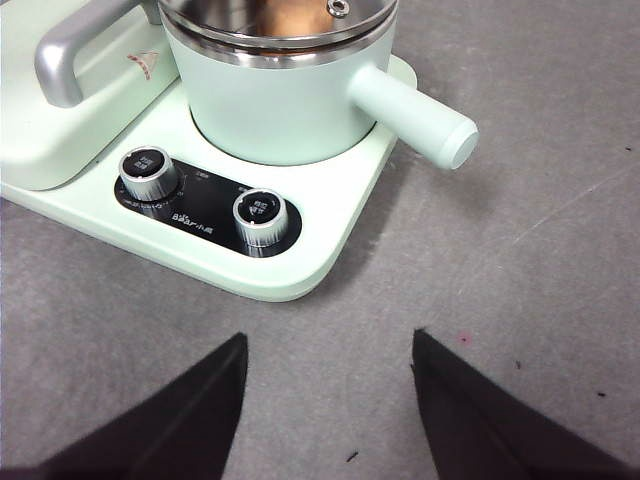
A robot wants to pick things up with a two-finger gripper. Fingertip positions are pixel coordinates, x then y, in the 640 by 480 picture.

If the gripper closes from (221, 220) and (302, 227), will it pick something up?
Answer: Yes

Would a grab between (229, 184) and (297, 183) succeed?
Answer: No

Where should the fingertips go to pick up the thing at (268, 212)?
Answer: [[219, 229], [303, 216]]

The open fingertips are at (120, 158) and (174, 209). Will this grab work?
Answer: Yes

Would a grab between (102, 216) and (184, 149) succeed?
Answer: No

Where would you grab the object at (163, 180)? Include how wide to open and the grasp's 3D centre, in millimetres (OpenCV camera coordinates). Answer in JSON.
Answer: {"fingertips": [[142, 143], [149, 223]], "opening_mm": 73, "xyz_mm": [-123, -39, 306]}

